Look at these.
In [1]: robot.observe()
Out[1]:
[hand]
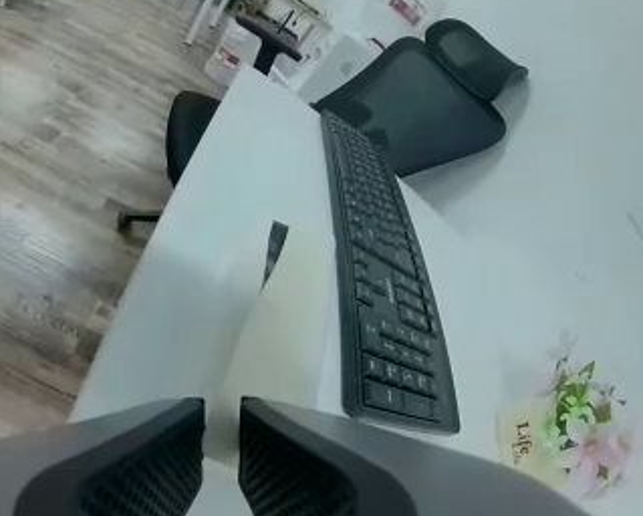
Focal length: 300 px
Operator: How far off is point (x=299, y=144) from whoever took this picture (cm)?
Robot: 36.4cm
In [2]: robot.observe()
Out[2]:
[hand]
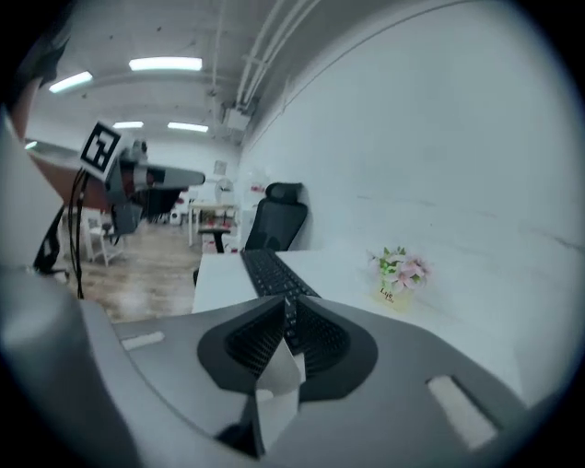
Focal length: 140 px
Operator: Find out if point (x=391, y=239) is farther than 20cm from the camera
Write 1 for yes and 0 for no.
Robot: 1
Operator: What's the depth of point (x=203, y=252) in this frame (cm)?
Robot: 199.0cm
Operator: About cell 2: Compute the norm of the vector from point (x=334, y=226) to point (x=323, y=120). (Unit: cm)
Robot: 71.7cm
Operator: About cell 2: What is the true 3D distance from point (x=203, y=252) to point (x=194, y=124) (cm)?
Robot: 436.0cm
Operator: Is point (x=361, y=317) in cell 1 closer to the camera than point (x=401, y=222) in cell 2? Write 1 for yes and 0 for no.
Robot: 1
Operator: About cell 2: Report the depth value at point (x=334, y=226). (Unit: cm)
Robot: 70.8cm
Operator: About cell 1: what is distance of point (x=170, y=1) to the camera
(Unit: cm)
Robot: 227.0cm
